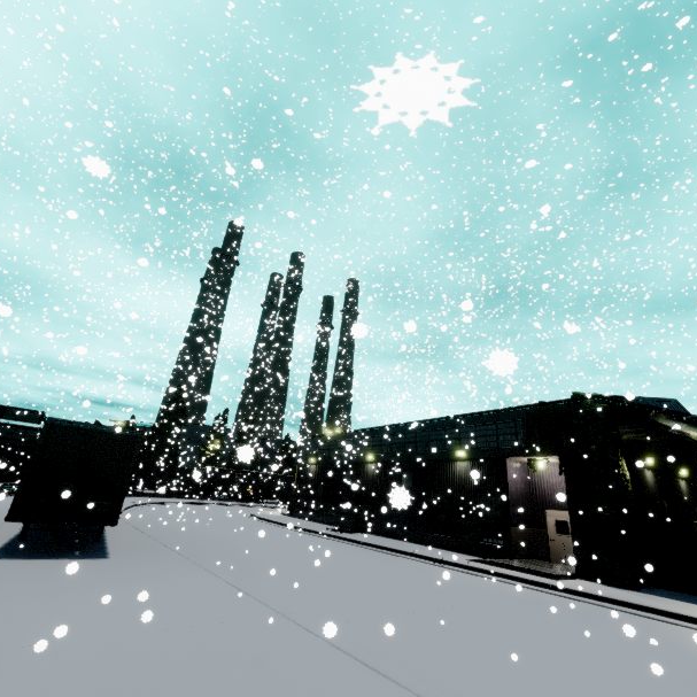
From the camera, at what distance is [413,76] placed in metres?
0.51

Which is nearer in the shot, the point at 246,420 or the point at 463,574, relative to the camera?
the point at 463,574

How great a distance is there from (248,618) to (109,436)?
7719 mm

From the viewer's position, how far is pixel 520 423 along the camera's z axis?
20.3 meters

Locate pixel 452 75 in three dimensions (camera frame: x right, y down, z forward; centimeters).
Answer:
(14, -37, 50)

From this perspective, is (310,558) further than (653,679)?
Yes

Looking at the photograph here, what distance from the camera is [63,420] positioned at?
11.3 metres

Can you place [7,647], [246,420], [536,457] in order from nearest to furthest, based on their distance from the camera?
1. [7,647]
2. [536,457]
3. [246,420]

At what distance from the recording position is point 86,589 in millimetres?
7925

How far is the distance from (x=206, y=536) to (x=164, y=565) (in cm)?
964

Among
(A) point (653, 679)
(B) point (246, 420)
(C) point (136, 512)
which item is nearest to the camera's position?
(A) point (653, 679)

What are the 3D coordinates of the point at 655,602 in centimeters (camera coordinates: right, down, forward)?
(1050, 871, 1244)

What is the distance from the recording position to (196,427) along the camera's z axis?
74.7 m

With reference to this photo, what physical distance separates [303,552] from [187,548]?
5164mm

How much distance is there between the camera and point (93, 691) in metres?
4.24

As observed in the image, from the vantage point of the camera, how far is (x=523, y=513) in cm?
1979

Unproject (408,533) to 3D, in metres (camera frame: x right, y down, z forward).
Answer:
(3.99, 12.35, 24.37)

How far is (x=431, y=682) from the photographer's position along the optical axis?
583 cm

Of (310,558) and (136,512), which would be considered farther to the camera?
(136,512)

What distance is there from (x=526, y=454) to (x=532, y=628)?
11.3 metres

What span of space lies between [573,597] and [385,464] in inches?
633

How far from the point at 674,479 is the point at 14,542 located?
30345mm

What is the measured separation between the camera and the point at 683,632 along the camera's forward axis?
1013cm
